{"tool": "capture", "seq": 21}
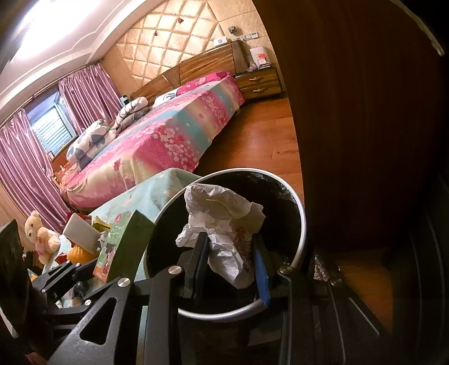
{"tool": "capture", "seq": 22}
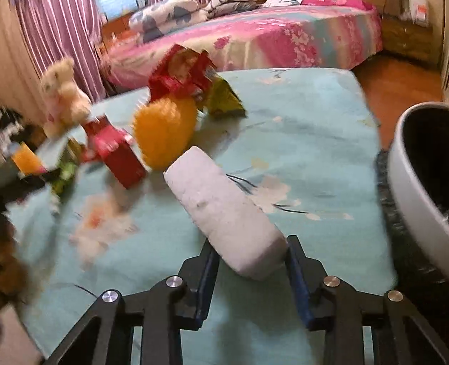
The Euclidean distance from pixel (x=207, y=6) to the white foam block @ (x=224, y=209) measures 234 cm.
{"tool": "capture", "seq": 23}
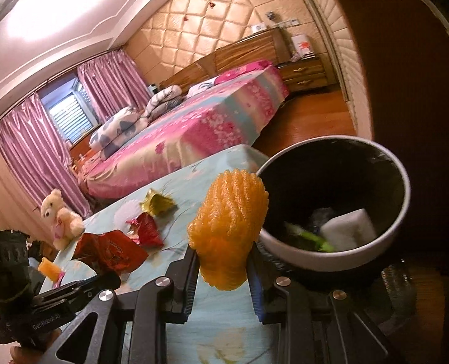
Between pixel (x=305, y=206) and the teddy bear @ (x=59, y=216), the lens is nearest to pixel (x=305, y=206).
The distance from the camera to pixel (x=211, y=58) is 233 cm.
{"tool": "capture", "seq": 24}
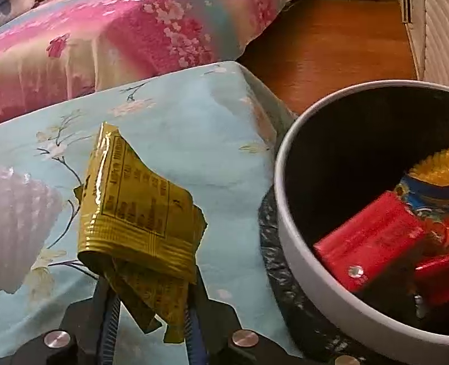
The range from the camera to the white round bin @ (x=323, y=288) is 14 cm.
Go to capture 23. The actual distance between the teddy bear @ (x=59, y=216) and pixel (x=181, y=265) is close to 72 cm.
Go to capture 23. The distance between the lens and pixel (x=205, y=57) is 237 cm.
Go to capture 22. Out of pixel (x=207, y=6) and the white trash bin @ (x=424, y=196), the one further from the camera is pixel (x=207, y=6).
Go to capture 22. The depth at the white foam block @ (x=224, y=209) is 10 cm.
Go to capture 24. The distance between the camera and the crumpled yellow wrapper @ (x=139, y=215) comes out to 10 cm.
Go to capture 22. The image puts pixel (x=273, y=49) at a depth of 65 cm.
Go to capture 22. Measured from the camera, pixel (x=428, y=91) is 96 cm away.
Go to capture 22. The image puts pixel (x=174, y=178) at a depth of 12 cm.
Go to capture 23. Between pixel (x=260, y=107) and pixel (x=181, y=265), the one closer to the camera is pixel (x=181, y=265).
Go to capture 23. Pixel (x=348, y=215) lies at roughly 21 cm from the camera.
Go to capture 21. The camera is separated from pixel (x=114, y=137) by 154 cm.
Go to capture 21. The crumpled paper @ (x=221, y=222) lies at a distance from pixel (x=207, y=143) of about 115 cm.
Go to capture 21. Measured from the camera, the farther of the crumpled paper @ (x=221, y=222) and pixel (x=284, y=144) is pixel (x=284, y=144).
